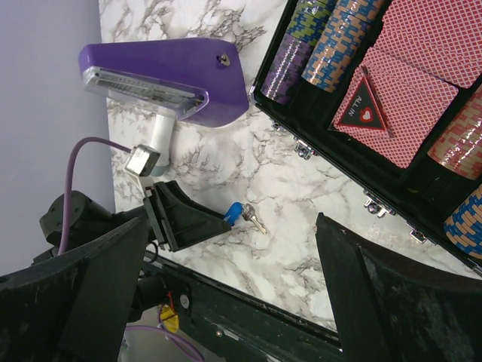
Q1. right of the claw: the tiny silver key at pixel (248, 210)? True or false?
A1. true

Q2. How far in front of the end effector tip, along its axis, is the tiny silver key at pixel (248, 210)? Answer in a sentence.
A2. The fingertips would come level with the tiny silver key at pixel (248, 210) after a forward move of 17.0 cm.

